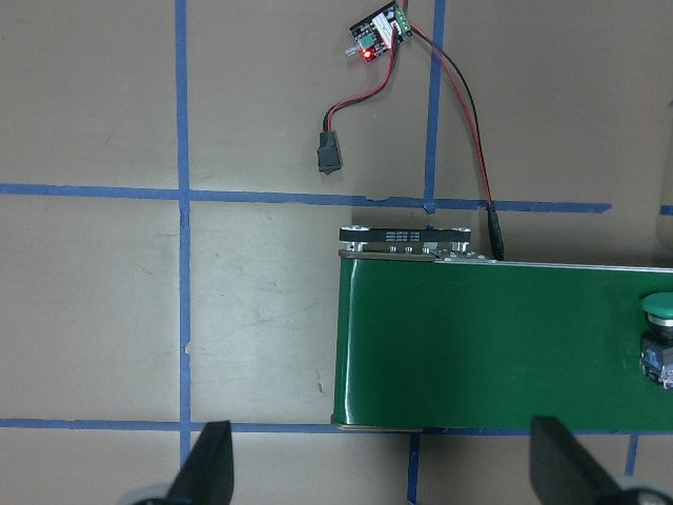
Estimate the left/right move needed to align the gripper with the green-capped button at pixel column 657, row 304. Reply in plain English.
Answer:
To line the gripper up with the green-capped button at pixel column 657, row 304, it needs to move 25.9 cm right.
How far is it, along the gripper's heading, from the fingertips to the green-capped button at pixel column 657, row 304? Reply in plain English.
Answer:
The remaining forward travel before the fingers are even with the green-capped button at pixel column 657, row 304 is 26.0 cm.
